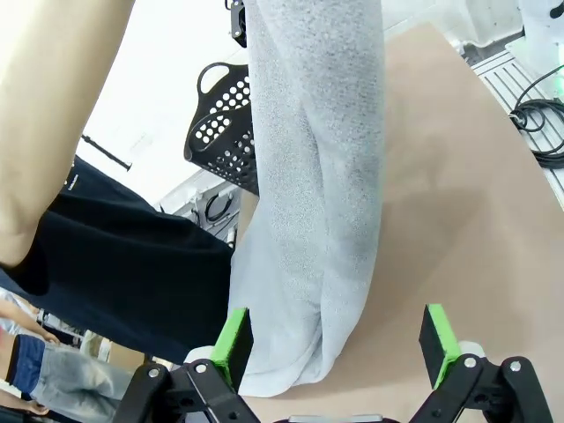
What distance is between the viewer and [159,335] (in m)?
0.576

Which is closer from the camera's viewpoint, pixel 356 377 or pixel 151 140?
pixel 356 377

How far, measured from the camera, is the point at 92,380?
1435 millimetres

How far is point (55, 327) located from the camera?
120.20 inches

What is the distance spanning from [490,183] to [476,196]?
2.8 centimetres

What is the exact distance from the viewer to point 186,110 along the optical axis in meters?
1.881

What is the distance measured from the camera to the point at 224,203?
2619 mm

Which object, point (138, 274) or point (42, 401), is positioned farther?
point (42, 401)

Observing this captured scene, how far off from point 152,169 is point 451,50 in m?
1.334

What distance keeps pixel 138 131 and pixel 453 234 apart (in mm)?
2129

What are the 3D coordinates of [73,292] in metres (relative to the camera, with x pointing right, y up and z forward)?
(-0.355, -0.132, 0.458)

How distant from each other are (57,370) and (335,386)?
1689mm

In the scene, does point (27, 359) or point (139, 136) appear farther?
point (139, 136)

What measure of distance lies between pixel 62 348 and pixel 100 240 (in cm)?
150.9

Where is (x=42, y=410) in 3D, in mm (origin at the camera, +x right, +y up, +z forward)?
(-1377, -1132, 1214)

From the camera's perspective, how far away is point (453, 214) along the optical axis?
0.397 meters

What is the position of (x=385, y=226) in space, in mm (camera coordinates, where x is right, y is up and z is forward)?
(159, -16, 464)

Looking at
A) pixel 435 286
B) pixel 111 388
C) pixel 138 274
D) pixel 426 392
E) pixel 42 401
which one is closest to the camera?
pixel 426 392

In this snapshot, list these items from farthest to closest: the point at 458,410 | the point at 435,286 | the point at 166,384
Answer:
the point at 435,286
the point at 166,384
the point at 458,410

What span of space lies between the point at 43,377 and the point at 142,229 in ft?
4.711

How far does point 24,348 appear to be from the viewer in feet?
3.938

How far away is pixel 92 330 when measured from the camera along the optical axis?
1.718 feet

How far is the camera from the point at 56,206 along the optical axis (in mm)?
485
